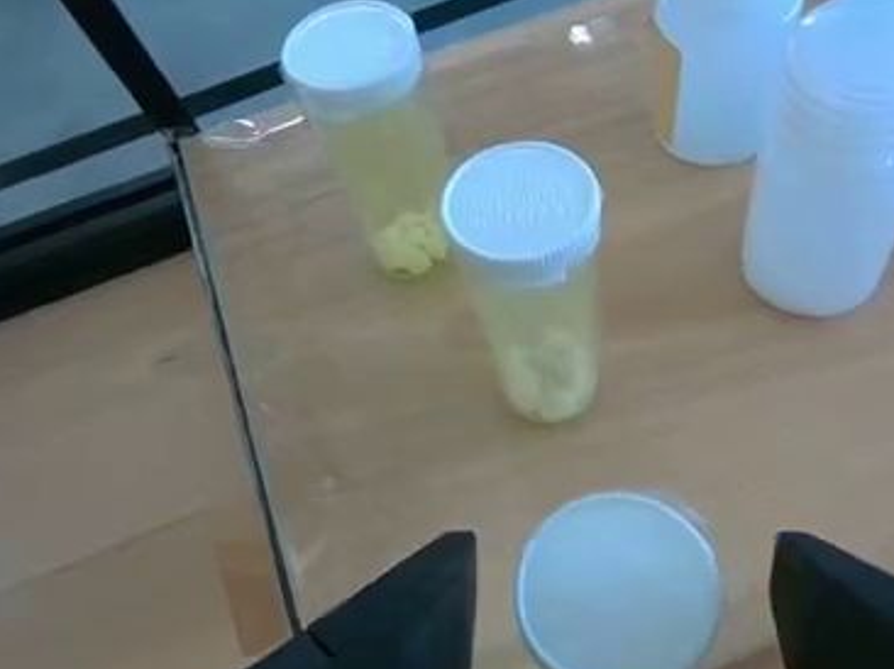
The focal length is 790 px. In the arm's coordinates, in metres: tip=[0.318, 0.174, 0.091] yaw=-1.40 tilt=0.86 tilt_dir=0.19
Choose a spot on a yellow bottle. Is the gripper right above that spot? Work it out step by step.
Yellow bottle: pixel (616, 606)
Going straight down, the gripper lands at: (622, 577)
Error right in the image ≈ -0.001 m
Error up in the image ≈ -0.007 m
Image right, in the arm's axes = (cos(yaw), sin(yaw)) = (cos(-1.40), sin(-1.40)) = (0.170, -0.985)
Image up, in the arm's axes = (-sin(yaw), cos(yaw)) = (0.985, 0.170)
Move = error right · image right + error up · image up = -0.001 · (0.170, -0.985) + (-0.007) · (0.985, 0.170) = (-0.007, 0.000) m
New position = tip + move = (0.318, 0.174) + (-0.007, 0.000) = (0.311, 0.174) m
Length of the move = √((-0.007)² + 0.000²) = 0.007 m
Lined up (within 0.02 m)? 0.007 < 0.02, so yes
